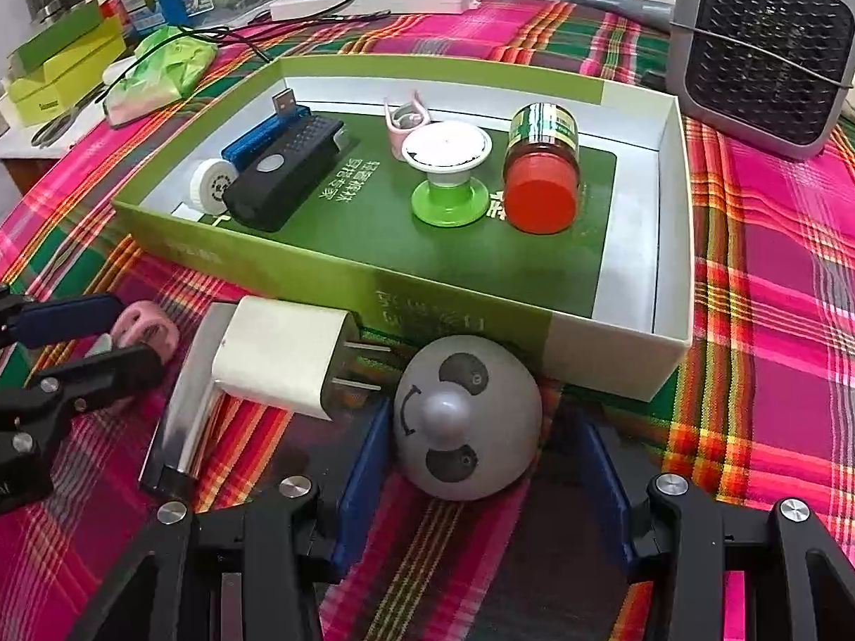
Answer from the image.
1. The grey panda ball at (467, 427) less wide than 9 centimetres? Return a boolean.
true
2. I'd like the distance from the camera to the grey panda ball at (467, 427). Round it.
It's about 10 centimetres away.
